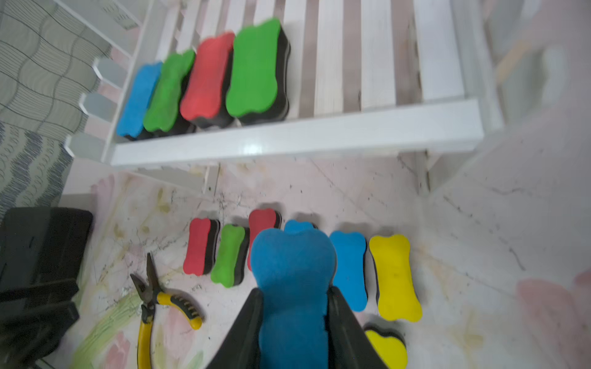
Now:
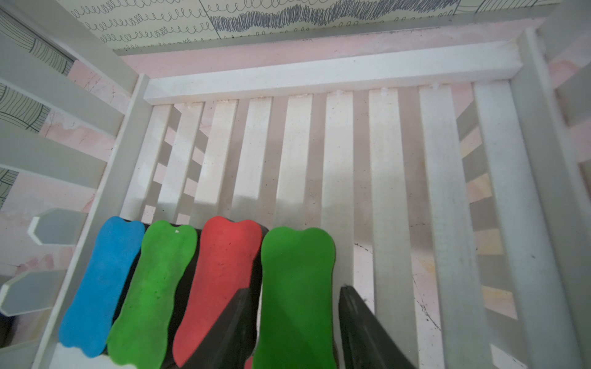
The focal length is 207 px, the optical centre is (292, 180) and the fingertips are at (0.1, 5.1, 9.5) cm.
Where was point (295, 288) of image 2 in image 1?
[253, 52]
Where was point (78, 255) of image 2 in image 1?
[124, 93]
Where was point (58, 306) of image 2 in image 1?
[115, 121]
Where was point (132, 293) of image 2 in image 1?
[156, 94]
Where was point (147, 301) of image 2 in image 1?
[165, 94]
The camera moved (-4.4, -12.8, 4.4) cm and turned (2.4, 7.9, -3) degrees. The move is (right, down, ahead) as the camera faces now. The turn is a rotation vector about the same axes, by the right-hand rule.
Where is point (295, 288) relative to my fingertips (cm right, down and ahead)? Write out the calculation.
Match in image 1: (253, 52)
Lens distortion: small, but non-square pixels can throw off triangulation
Depth by eye ≈ 10.0 cm
Right of the camera ≈ 0.2 cm
Down from the camera ≈ 4.9 cm
From the fingertips = (right, down, depth) − fingertips = (0.2, 4.9, 10.0) − (0.1, 5.1, 9.5) = (0.1, -0.2, 0.5) cm
Between the fingers? maybe
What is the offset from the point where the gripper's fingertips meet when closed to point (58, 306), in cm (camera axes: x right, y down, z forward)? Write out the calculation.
Match in image 1: (115, 121)
Lens distortion: small
Without the rotation = (115, 121) rotated by (-2.4, -7.9, 3) degrees = (65, 111)
Shift in y = 111 − 306 = -195 px
Pixels from centre = 111 − 180 = -69 px
Depth = (focal length × move down − pixels from centre × move ahead) ÷ shift = (207 × (-12.8) − (-69) × 4.4) ÷ (-195) = (-2649.6 − (-303.6)) ÷ (-195) = -2346 ÷ (-195) = 12.0 cm
Right of the camera ≈ -13.6 cm
Down from the camera ≈ 6.8 cm
From the fingertips = (right, down, depth) − fingertips = (-13.6, 6.8, 12.0) − (0.1, 5.1, 9.5) = (-13.7, 1.7, 2.5) cm
Between the fingers? no
